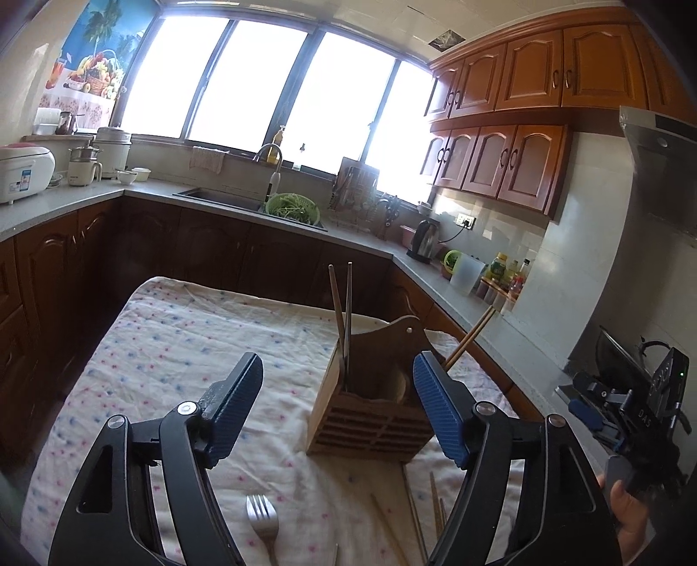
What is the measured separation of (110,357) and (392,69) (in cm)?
234.1

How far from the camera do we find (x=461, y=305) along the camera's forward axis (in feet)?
3.008

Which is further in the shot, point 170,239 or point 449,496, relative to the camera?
point 170,239

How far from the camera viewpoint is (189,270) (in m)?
1.199

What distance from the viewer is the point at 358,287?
4.604 feet

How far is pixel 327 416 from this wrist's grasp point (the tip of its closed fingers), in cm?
16.0

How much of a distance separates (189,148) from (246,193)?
52.9 centimetres

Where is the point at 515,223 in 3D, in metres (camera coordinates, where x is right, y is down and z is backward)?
(0.993, -0.345, -1.217)

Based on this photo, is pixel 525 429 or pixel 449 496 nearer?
pixel 525 429

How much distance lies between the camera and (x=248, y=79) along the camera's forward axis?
1444 millimetres

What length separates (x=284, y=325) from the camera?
0.527m

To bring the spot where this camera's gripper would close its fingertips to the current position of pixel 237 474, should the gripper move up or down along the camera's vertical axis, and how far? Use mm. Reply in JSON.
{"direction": "down", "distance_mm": 167}

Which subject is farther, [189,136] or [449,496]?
[189,136]

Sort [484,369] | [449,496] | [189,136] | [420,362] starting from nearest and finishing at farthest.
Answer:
[420,362] < [449,496] < [484,369] < [189,136]

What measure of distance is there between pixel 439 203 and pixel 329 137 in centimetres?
99.7

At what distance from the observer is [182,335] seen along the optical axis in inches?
15.43

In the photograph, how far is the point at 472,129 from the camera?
48.45 inches

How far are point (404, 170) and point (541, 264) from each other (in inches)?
54.89

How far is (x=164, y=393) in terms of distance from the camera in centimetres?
27.7

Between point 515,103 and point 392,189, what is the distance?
122.6 centimetres

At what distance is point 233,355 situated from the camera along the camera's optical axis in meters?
0.399

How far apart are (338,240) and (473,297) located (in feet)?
2.253

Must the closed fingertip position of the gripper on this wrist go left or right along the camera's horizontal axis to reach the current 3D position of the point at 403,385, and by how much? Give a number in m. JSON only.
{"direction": "right", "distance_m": 0.070}

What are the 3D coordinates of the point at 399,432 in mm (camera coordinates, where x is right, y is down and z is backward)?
(74, 168, -270)

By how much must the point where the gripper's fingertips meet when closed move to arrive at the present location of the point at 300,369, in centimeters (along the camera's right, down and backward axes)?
(-5.6, 10.3, -29.5)

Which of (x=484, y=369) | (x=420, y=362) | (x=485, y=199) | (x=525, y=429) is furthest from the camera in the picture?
(x=485, y=199)

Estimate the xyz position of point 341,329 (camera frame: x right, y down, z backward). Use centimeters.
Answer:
(0.6, 4.1, -25.0)
